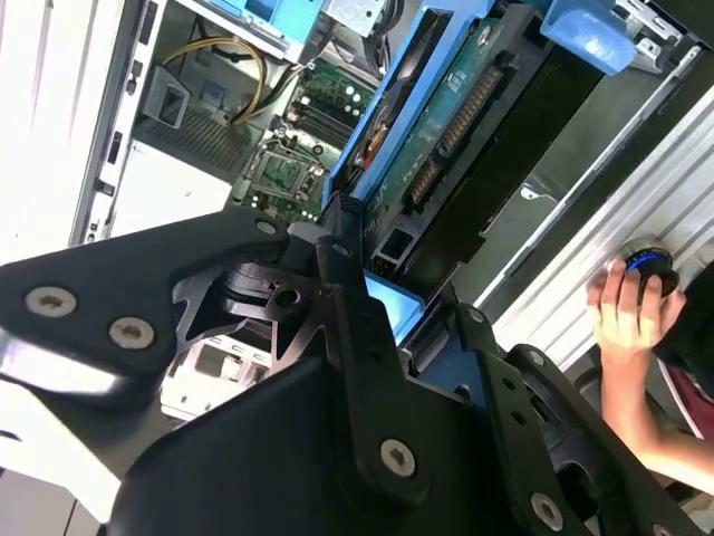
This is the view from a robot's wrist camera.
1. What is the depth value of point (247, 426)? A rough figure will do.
Approx. 7 cm
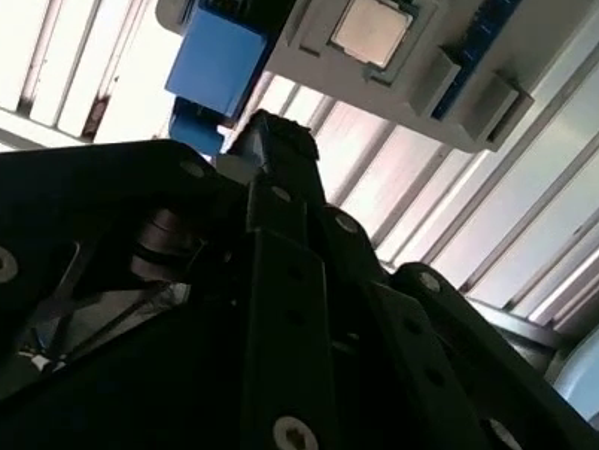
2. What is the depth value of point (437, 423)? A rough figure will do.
Approx. 8 cm
